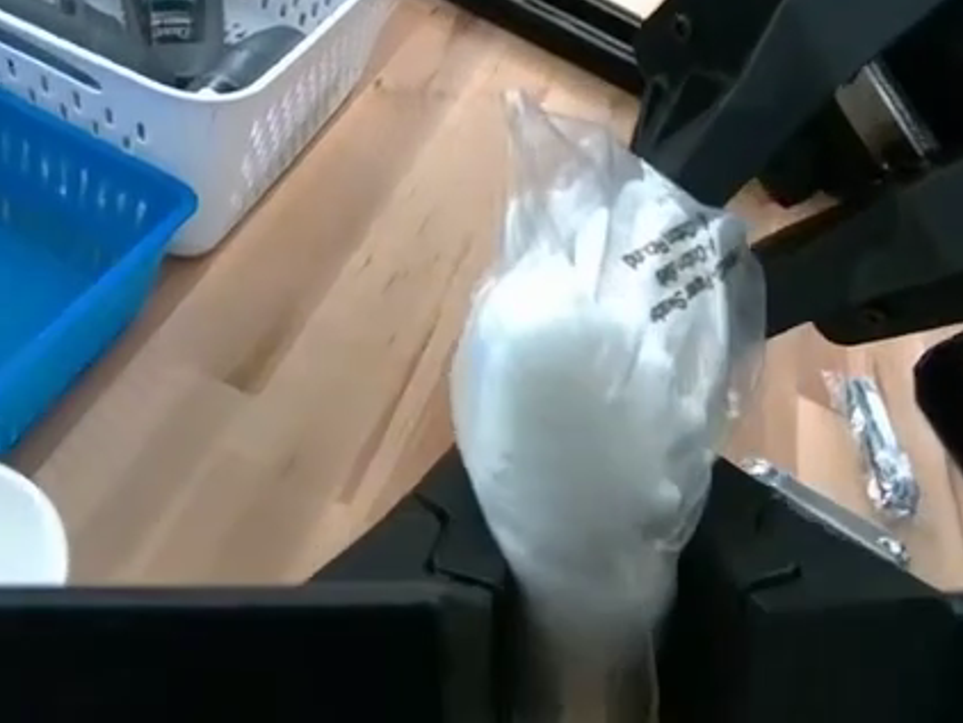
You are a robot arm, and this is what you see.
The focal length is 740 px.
* **the bag length estimate:** 5.2 cm
* **the bag physical width:** 2.5 cm
* **measured depth of the bag:** 6.6 cm
